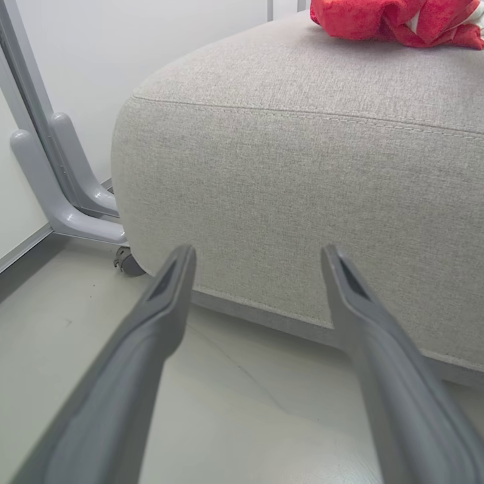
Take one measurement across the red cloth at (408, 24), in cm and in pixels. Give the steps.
Real size: about 14.5 cm
Edge pixels: (318, 24), (472, 24)
Apparent size = 472 - 318 = 154 px
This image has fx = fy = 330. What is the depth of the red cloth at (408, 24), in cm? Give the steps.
Depth = focal length * real size / apparent size = 330 * 14.5 / 154 = 31.1 cm
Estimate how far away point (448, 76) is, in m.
0.260
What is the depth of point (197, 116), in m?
0.293
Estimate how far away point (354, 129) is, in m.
0.250
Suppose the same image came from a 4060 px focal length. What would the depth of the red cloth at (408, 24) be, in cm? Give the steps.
Depth = focal length * real size / apparent size = 4060 * 14.5 / 154 = 382.3 cm
